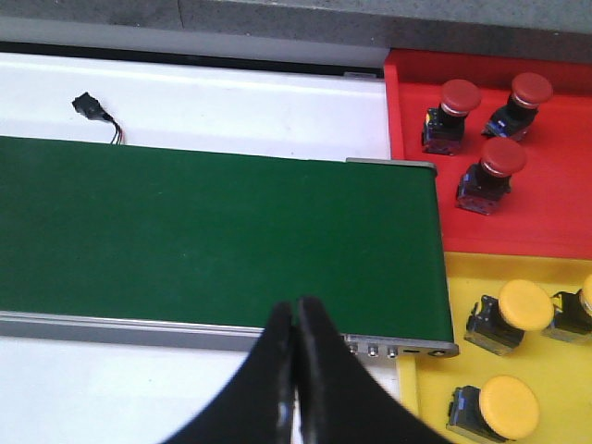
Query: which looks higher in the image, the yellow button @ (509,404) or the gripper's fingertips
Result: The gripper's fingertips are higher in the image.
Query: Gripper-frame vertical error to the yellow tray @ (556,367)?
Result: Nudge it 17.7 cm down.
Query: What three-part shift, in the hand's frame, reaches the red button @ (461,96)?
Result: Go 15.4 cm right, 2.3 cm up and 33.0 cm forward.
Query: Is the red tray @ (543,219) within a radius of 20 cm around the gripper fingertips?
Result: No
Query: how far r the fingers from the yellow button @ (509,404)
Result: Around 23.0 cm to the yellow button @ (509,404).
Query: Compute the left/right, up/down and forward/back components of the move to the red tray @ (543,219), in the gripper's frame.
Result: The hand-frame displacement from the fingertips to the red tray @ (543,219) is 24.2 cm right, 9.2 cm down and 31.1 cm forward.
